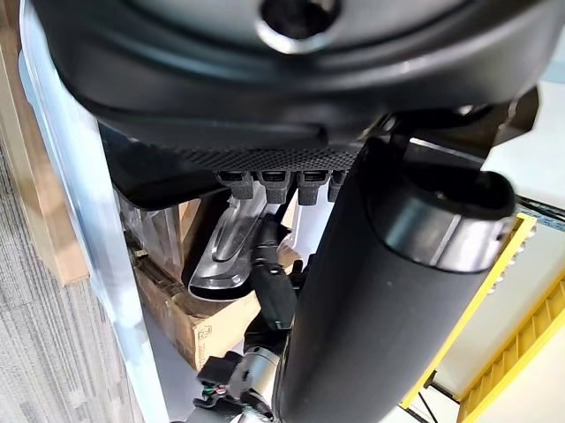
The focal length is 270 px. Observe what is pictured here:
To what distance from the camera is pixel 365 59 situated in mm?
40

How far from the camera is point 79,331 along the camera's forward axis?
67.8cm

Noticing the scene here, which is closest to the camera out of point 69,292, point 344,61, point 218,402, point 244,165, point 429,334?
point 344,61

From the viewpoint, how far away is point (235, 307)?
0.416 m

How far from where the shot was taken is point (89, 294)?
649mm

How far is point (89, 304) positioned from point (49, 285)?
0.110m

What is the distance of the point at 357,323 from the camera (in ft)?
0.209

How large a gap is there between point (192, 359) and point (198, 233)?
0.215 meters

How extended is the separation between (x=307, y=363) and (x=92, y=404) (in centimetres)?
109.5

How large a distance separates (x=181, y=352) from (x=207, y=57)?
18.75 inches

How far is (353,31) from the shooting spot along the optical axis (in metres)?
0.038

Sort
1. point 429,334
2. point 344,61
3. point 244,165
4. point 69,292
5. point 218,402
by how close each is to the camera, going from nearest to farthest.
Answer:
point 344,61, point 429,334, point 244,165, point 218,402, point 69,292

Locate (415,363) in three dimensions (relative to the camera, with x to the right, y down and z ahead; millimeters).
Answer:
(30, 35, 66)

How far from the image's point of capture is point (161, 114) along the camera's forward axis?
1.96 inches

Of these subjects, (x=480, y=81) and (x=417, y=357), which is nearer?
(x=480, y=81)

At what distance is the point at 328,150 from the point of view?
8.7 cm

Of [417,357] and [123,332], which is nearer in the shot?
[417,357]

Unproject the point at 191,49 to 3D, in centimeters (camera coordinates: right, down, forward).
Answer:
(-1.5, -2.5, 4.0)

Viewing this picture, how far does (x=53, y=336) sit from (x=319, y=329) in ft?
2.766

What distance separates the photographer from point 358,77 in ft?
0.136

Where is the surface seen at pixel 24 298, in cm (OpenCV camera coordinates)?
(-56.0, 15.8, 55.3)

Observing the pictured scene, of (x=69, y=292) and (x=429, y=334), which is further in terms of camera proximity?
(x=69, y=292)

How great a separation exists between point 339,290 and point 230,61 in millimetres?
51
